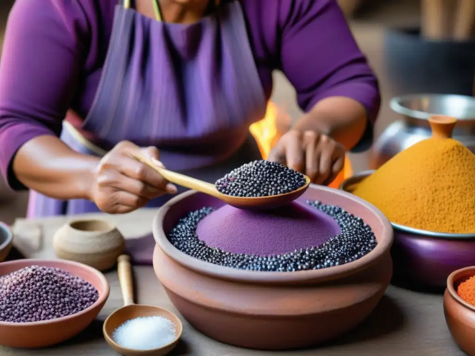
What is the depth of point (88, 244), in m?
0.88
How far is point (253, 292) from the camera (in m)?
0.64
